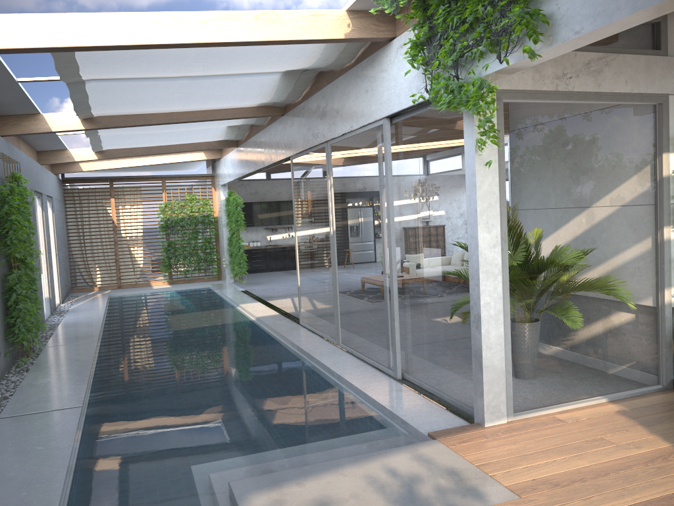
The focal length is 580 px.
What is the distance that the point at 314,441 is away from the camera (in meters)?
4.77

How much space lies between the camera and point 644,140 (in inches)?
203

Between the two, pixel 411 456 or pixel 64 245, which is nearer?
pixel 411 456

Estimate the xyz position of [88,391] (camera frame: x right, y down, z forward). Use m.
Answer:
(-2.80, 1.55, 6.57)

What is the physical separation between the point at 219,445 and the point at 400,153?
324 cm

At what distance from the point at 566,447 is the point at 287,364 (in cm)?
382

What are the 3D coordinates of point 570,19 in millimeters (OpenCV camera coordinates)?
(1387, -1383, 3459)

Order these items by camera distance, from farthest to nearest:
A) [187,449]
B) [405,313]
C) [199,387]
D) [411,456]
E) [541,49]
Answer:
[199,387]
[405,313]
[187,449]
[411,456]
[541,49]

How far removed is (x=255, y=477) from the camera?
156 inches

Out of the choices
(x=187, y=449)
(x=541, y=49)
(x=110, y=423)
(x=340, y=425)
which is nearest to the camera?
(x=541, y=49)

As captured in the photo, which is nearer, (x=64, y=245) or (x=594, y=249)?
(x=594, y=249)

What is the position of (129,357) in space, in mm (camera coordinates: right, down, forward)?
(-2890, 1452, 8122)

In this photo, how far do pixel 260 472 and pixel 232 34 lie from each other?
3.62 meters

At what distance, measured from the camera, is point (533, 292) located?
4.81 m

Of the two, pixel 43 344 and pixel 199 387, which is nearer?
pixel 199 387

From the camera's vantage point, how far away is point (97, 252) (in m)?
16.2

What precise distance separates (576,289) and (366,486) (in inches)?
98.9

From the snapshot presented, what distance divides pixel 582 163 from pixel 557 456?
2.41 m

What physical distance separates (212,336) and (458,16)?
664 centimetres

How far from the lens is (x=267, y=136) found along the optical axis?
35.1ft

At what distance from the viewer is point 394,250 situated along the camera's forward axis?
6064mm

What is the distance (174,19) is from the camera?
16.2ft

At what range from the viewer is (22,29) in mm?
4554
